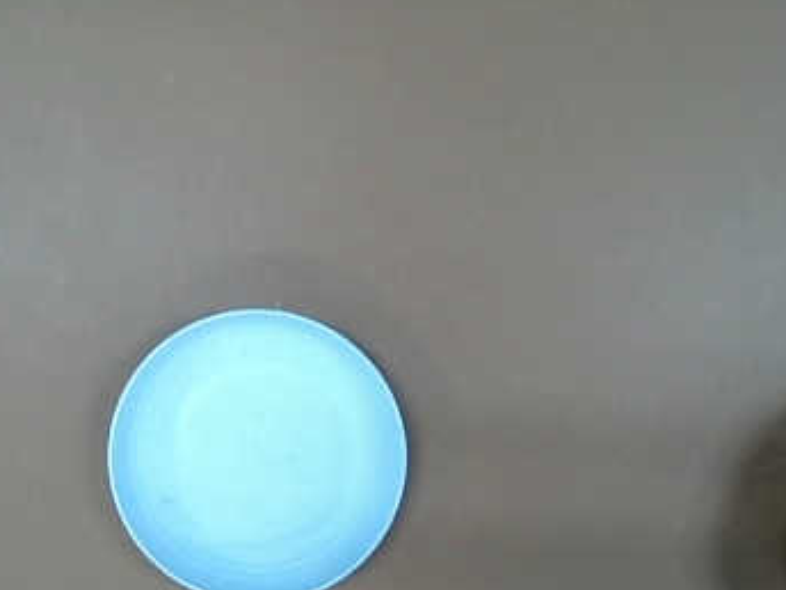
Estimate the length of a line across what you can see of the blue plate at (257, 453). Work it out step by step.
Real size ~ 19.9 cm
Edge pixels: (108, 457), (407, 457)
Size in the image = 407 - 108 = 299 px
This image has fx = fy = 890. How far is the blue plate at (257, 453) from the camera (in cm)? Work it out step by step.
Depth = focal length * real size / size in the image = 890 * 19.9 / 299 = 59.2 cm
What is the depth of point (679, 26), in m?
0.598
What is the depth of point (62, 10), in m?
0.586
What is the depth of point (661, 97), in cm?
60.1
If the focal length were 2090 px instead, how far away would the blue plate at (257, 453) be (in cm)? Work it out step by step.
Depth = focal length * real size / size in the image = 2090 * 19.9 / 299 = 139.1 cm
